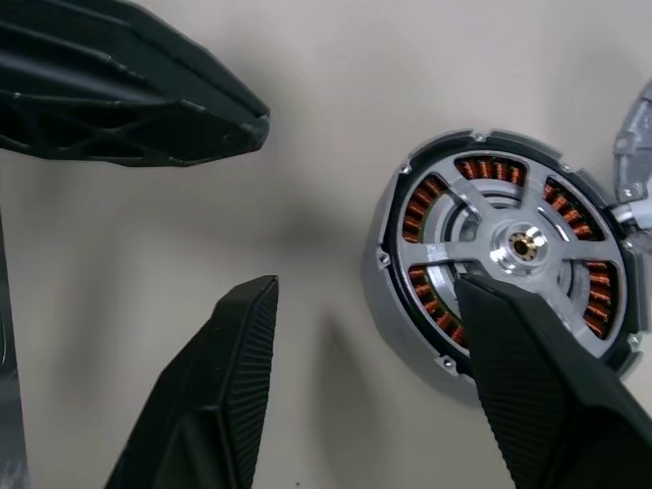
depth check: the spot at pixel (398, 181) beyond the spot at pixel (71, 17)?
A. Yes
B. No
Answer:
A
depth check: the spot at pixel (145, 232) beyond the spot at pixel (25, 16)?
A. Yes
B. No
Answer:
A
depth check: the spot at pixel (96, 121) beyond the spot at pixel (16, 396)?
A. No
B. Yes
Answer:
A
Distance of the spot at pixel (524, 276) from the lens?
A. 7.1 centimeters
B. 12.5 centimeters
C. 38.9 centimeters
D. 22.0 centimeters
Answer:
B
